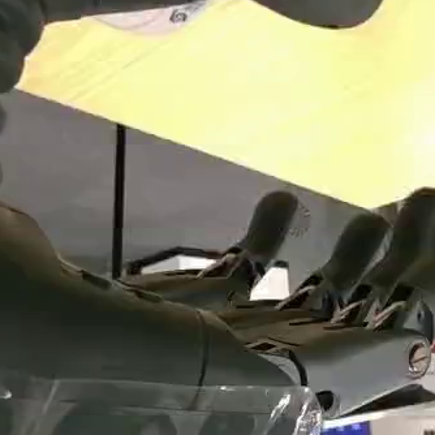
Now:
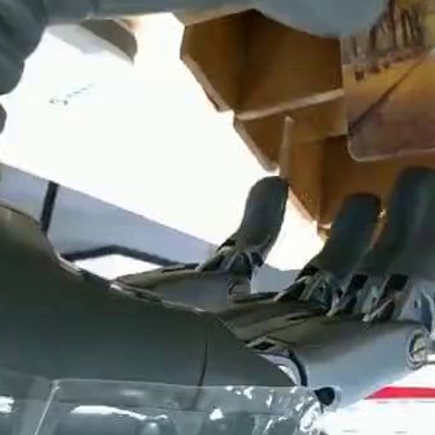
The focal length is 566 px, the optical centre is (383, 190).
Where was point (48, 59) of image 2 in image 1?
out of view
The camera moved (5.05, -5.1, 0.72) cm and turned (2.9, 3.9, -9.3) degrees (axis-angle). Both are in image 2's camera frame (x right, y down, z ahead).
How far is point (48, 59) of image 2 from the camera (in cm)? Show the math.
Match in image 1: out of view, so can't triangulate
Depth by eye ≈ 24.9 cm
